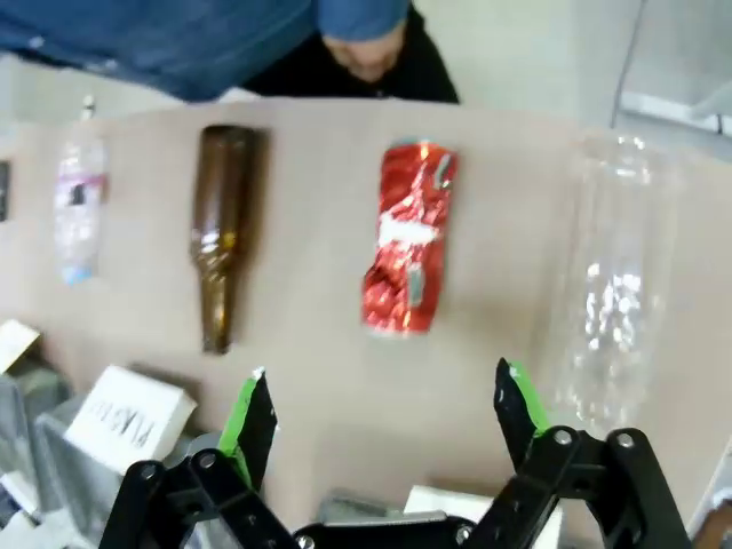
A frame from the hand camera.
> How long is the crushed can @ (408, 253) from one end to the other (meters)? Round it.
Approximately 0.13 m.
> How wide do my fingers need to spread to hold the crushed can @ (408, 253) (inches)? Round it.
2 in, roughly.
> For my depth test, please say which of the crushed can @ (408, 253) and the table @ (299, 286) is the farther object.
Probably the table.
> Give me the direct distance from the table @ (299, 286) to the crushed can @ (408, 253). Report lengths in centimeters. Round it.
Looks like 12 cm.
